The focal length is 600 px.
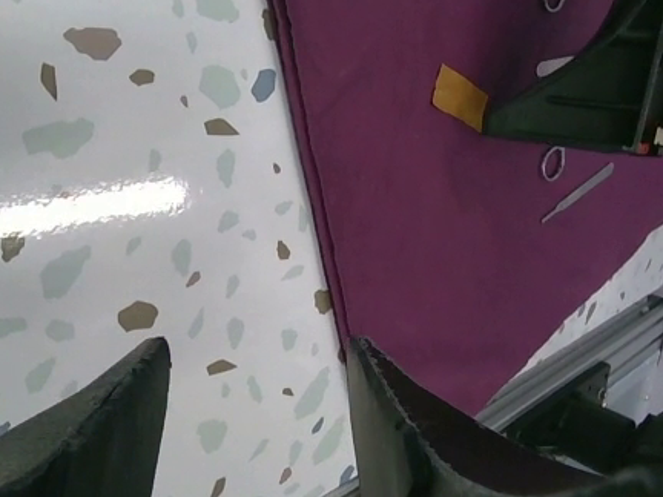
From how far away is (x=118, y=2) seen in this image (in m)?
0.21

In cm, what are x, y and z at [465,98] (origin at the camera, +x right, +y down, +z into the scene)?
(8.2, -9.2, 37.4)

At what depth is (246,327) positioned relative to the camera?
0.30m

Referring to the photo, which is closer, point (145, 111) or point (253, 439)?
point (145, 111)

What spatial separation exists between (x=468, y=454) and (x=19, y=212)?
189 millimetres

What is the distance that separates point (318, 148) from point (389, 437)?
0.720ft

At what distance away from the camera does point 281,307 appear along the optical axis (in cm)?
31.7

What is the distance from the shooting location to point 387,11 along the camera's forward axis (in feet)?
1.00

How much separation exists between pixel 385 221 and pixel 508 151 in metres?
0.13

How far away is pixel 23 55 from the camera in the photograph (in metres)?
0.20

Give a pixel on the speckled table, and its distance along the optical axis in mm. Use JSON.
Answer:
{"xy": [69, 224], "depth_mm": 224}

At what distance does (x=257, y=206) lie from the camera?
0.29 meters

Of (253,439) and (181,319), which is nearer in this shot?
(181,319)

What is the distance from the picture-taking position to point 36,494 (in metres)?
0.06

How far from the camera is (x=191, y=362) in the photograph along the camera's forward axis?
11.21 inches

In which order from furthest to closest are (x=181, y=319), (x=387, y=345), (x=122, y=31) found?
(x=387, y=345) > (x=181, y=319) > (x=122, y=31)

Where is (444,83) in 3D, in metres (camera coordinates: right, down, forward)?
(0.066, -0.097, 0.354)

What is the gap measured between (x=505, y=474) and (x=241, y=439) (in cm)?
27.7
